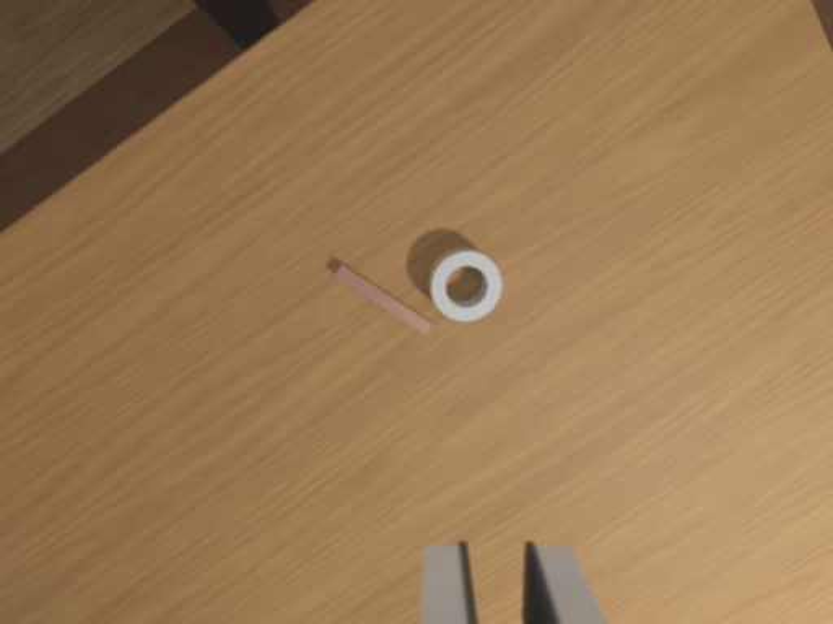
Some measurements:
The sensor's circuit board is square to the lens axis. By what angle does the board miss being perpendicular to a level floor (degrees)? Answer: 74
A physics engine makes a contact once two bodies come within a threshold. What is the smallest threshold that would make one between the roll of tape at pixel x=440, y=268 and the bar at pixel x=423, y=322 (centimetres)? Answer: 1.3
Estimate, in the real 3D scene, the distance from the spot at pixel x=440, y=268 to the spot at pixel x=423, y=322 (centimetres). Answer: 4.7
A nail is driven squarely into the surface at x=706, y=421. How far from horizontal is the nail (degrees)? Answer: 90
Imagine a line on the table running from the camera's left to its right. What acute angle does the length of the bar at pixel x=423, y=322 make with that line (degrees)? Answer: 35
